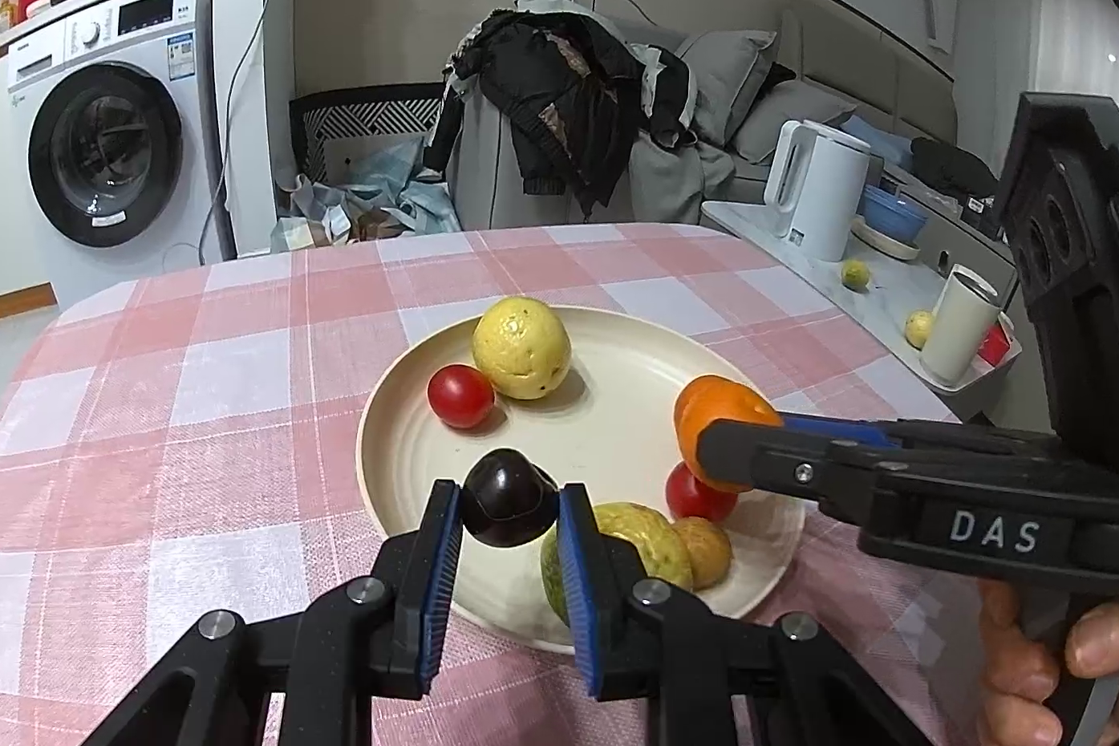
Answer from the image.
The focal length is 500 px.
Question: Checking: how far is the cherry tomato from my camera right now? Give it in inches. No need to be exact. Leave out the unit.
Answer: 9

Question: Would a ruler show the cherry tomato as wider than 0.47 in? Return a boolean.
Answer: True

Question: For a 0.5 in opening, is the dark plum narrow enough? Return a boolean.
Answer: False

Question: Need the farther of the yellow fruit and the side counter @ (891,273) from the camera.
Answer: side counter

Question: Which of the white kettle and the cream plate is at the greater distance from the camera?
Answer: white kettle

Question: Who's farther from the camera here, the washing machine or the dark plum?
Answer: washing machine

